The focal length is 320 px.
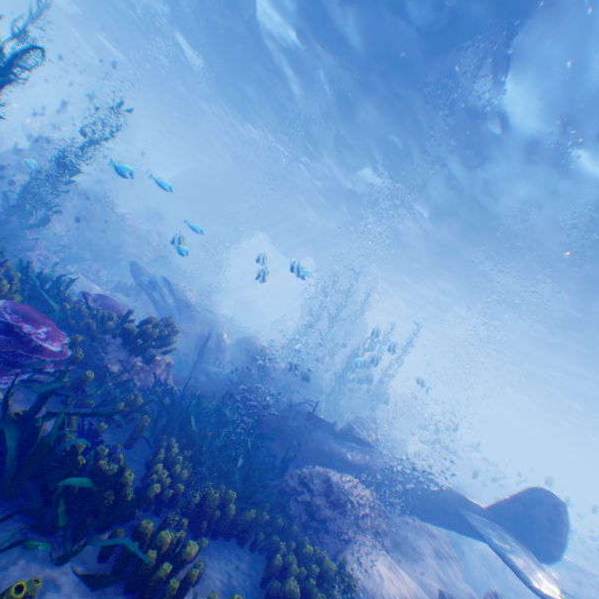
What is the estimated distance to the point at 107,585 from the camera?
10.2ft

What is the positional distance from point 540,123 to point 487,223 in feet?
20.4

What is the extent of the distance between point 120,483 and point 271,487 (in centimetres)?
355

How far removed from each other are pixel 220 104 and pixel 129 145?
4209 centimetres

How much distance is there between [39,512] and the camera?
3495 millimetres

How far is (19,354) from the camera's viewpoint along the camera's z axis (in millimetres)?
4595

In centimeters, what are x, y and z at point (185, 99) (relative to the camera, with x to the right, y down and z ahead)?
(-852, -1497, 2382)

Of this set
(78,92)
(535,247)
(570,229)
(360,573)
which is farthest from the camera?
(78,92)

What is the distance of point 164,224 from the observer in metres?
32.9

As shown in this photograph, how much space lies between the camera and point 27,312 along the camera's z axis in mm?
4726

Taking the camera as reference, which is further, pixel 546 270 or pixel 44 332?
pixel 546 270

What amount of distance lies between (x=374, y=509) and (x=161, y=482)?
5.07 metres

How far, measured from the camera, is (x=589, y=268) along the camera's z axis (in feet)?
46.5

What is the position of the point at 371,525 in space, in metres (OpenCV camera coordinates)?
(1.56, 4.92, 7.03)

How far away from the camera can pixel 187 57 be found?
1850cm

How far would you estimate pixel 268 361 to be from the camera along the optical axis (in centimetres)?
1539

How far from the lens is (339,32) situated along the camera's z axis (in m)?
11.2

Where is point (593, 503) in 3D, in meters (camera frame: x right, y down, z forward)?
(11.89, 8.24, 13.16)

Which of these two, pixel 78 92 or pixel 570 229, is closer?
pixel 570 229

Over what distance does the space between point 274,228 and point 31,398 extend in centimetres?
2970

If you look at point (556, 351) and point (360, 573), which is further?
point (556, 351)

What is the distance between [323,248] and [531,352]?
20.0m

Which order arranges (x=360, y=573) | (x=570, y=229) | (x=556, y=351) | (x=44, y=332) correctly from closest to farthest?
(x=44, y=332) < (x=360, y=573) < (x=570, y=229) < (x=556, y=351)
